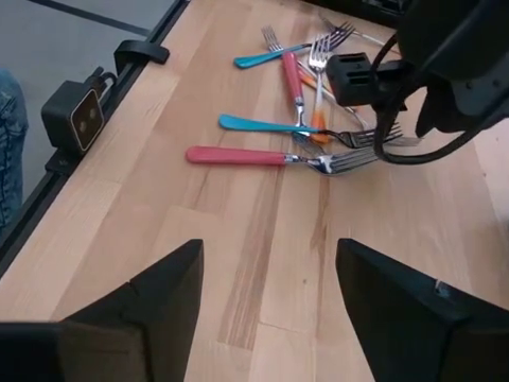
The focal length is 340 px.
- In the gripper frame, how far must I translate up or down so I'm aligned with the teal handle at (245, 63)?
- You'd move 6 centimetres up.
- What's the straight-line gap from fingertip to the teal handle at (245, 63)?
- Something like 38 centimetres.
